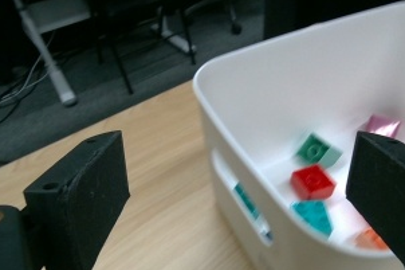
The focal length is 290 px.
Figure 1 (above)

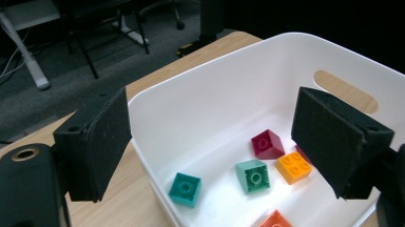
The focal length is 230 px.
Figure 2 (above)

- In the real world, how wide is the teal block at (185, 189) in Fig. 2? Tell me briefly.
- Around 0.033 metres, I'd say.
